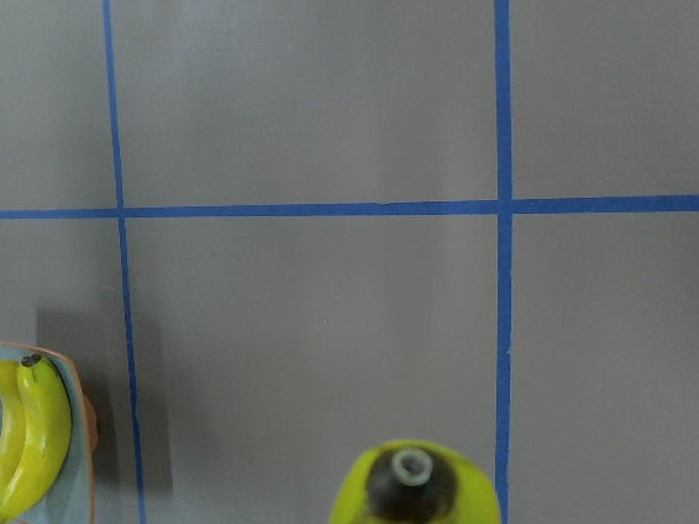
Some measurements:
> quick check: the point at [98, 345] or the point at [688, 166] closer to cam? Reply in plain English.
Going with the point at [688, 166].
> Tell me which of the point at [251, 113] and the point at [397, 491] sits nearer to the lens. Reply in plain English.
The point at [397, 491].
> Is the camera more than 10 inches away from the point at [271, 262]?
Yes
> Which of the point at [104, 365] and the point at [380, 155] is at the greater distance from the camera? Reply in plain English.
Probably the point at [104, 365].
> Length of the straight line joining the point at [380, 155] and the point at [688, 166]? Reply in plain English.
Somewhere around 8 inches.
